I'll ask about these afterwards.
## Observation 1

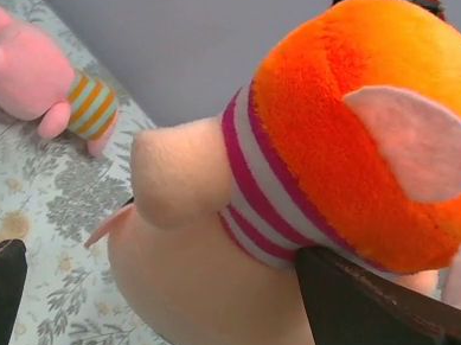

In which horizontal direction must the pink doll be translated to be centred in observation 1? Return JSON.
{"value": "right"}

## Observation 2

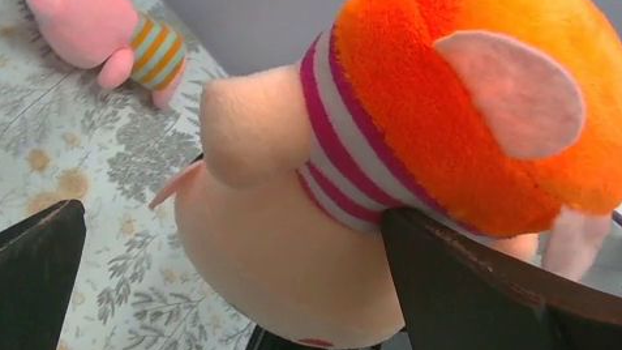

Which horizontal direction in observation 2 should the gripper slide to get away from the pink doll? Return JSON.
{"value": "right"}

